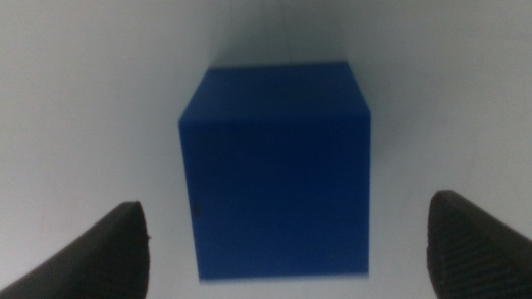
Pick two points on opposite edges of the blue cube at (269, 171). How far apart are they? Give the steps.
Actual span: about 5.1 cm
Edge pixels: (186, 174), (368, 168)
Apparent span = sqrt((368 - 186)^2 + (174 - 168)^2) = 182 px
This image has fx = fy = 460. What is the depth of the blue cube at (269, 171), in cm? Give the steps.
Depth = focal length * actual span / apparent span = 460 * 5.1 / 182 = 12.9 cm
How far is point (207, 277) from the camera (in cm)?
13.4
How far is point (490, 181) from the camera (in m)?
0.180
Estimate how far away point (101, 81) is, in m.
0.171
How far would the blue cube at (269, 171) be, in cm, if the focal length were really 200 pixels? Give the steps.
Depth = focal length * actual span / apparent span = 200 * 5.1 / 182 = 5.6 cm
